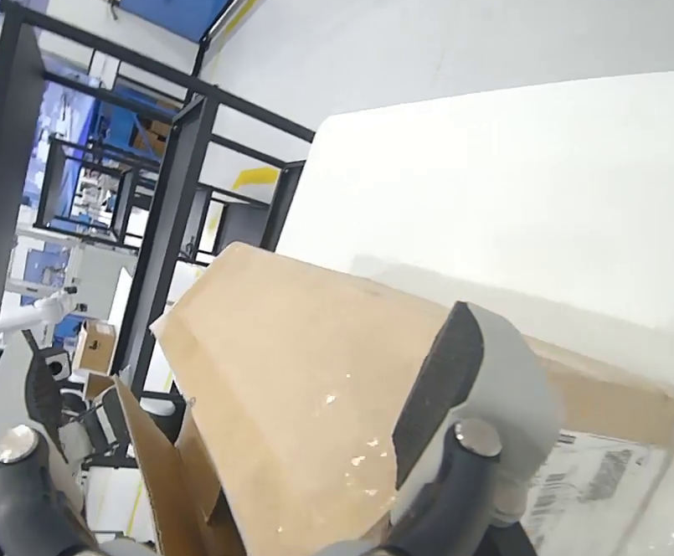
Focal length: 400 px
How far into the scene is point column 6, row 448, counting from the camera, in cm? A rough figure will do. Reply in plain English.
From the lens, point column 6, row 448 is about 7 cm away.
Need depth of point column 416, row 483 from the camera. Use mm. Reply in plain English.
Point column 416, row 483 sits 79 mm from the camera.
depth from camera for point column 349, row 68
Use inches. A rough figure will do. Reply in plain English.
From where the picture was taken, point column 349, row 68 is about 71 in away.
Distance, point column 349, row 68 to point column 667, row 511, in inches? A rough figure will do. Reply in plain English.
As the crow flies, point column 349, row 68 to point column 667, row 511 is 74 in.
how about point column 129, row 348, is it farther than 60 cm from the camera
Yep.
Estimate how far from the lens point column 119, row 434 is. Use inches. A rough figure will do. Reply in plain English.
Measured from the camera, point column 119, row 434 is 14 in away.
